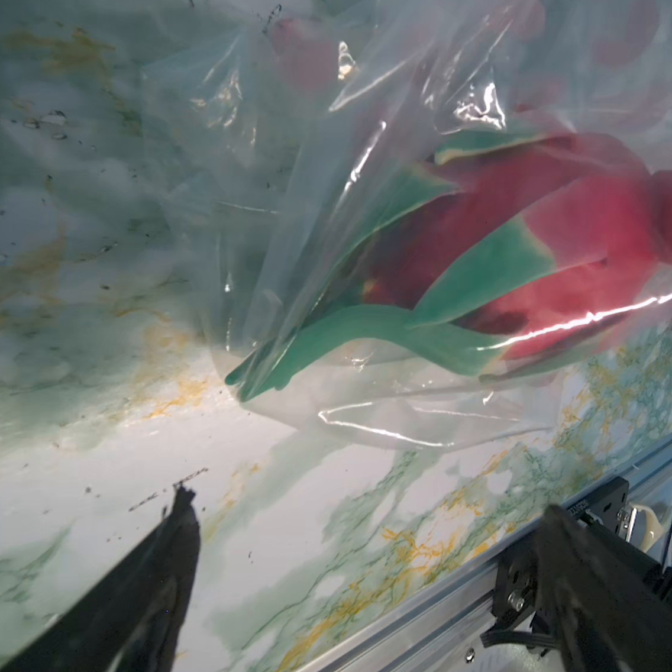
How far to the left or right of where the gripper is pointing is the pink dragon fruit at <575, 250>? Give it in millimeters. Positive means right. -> 66
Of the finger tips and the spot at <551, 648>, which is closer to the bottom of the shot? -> the spot at <551, 648>
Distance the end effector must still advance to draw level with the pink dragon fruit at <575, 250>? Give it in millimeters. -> 54
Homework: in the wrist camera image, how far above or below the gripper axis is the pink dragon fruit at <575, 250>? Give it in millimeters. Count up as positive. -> 46
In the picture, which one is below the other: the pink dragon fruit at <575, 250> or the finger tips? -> the finger tips
